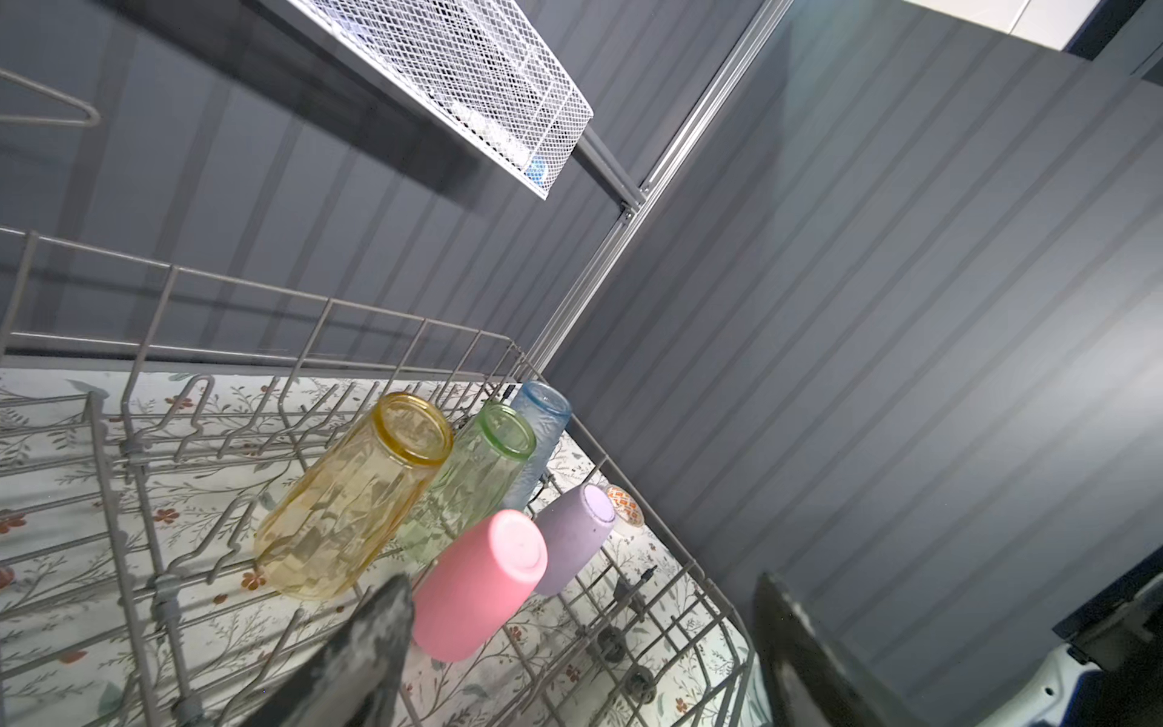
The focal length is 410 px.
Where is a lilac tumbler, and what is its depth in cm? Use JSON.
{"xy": [575, 523], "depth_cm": 41.8}
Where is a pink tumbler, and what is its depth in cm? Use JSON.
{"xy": [486, 574], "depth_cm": 30.0}
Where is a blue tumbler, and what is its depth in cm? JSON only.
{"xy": [539, 402], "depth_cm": 45.4}
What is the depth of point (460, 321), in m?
0.730
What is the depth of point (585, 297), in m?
0.916
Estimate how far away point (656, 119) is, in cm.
75.8
